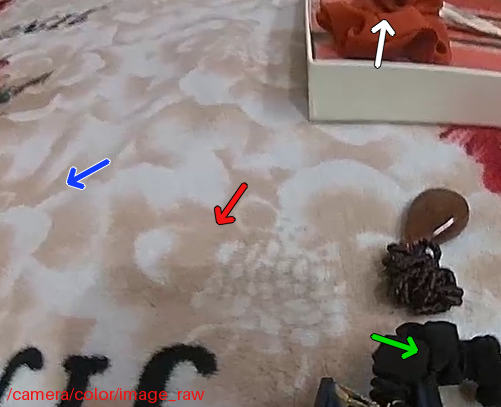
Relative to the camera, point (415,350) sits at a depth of 4.4 inches.
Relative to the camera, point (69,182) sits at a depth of 9.0 inches.
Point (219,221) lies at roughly 7.6 inches from the camera.
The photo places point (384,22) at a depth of 10.7 inches.
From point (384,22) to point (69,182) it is 8.1 inches.
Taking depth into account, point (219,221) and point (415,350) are 4.1 inches apart.
